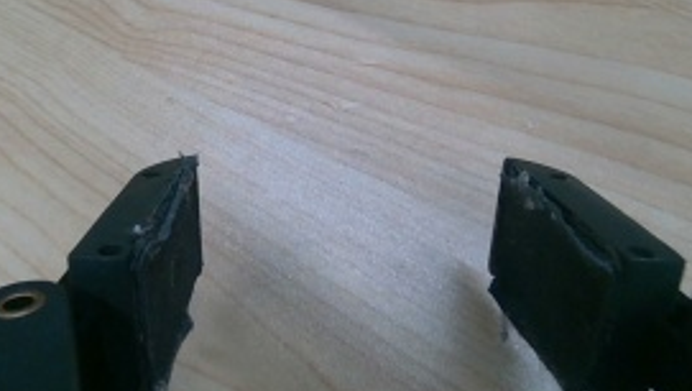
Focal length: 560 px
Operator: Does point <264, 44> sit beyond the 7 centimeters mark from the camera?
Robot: yes
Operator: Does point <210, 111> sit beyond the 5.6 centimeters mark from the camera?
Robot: yes
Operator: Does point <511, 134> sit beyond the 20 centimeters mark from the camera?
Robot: no
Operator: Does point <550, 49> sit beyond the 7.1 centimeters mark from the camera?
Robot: yes
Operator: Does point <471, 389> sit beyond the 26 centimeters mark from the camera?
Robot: no
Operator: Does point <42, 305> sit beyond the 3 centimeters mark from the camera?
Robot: yes
